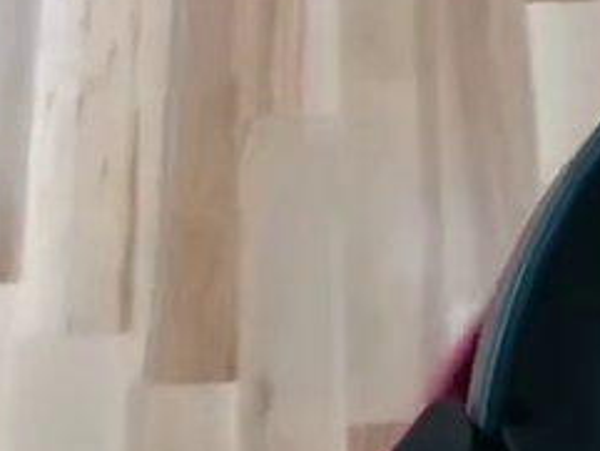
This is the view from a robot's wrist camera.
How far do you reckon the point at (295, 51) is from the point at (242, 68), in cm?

Roughly 2.5 cm in a straight line.

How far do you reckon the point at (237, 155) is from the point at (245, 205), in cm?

Roughly 2.4 cm in a straight line.

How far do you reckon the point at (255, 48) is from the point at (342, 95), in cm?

Roughly 4.6 cm in a straight line.

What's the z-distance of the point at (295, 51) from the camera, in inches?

15.1 in from the camera.

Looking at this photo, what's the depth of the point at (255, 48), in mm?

Approximately 386 mm.

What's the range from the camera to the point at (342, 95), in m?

It's about 0.376 m away.

